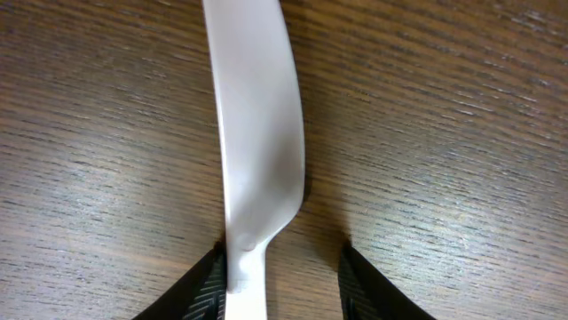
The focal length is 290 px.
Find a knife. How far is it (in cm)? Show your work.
Position in the image: (257, 133)
Endpoints: (222, 160), (304, 155)
Apparent span = √((304 - 222)² + (160 - 155)²) = 82 px
Physical span ≈ 2.3 cm
Distance = focal length × physical span / apparent span = 290 × 2.3 / 82 = 8.1 cm
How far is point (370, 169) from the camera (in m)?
0.083
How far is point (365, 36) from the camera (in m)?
0.068
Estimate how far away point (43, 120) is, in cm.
7.7
